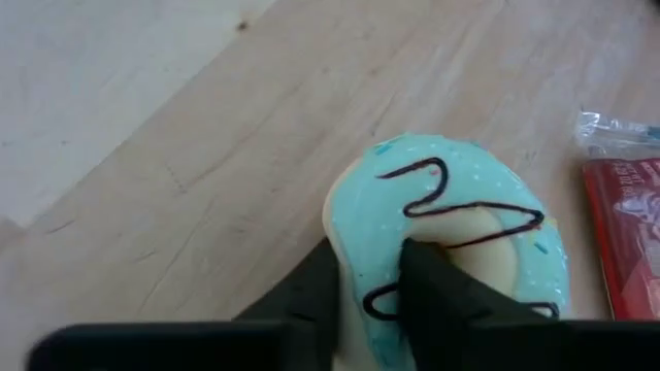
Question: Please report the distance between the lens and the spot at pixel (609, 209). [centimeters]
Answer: 13.2 cm

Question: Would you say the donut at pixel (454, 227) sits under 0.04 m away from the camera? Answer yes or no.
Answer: no

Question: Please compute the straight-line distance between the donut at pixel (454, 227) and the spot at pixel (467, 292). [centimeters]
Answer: 2.6 cm

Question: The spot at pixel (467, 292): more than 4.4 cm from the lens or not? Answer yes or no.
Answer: yes

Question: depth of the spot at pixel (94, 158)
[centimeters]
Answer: 10.0 cm

